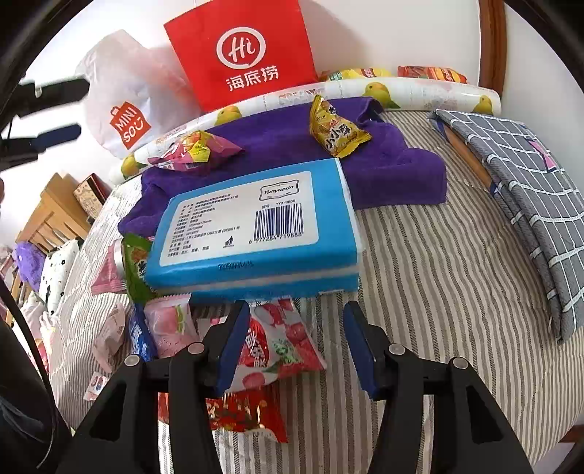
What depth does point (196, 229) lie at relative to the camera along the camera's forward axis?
5.84 inches

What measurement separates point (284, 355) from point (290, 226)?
7.7 centimetres

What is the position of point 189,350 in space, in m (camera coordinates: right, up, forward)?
(-0.040, -0.038, 0.071)

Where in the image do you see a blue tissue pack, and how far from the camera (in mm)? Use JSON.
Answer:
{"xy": [256, 226], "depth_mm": 138}

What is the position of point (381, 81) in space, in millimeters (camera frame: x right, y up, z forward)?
(137, 272, 275)

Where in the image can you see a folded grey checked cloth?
(518, 175)

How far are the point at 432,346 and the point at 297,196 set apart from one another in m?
0.139

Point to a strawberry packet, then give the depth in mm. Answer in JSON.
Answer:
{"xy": [277, 350], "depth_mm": 126}

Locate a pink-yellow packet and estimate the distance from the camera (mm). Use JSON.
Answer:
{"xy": [197, 150], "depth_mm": 238}

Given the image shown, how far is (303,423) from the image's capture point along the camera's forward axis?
11.6 cm

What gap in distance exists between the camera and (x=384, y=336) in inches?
3.24

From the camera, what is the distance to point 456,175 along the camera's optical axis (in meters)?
0.208

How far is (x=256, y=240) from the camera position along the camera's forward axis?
13.2cm

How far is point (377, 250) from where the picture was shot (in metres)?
0.177

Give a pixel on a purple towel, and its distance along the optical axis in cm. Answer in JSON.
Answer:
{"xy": [292, 142], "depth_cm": 29.1}

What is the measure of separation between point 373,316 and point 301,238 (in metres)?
0.077

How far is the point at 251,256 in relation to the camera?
12.8 cm

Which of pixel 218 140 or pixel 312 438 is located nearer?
pixel 312 438

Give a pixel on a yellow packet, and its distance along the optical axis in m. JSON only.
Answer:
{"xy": [336, 131], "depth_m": 0.236}

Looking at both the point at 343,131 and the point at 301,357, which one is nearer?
the point at 301,357

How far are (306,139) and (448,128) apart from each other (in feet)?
0.683

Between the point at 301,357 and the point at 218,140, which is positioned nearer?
the point at 301,357

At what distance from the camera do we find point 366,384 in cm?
7.0
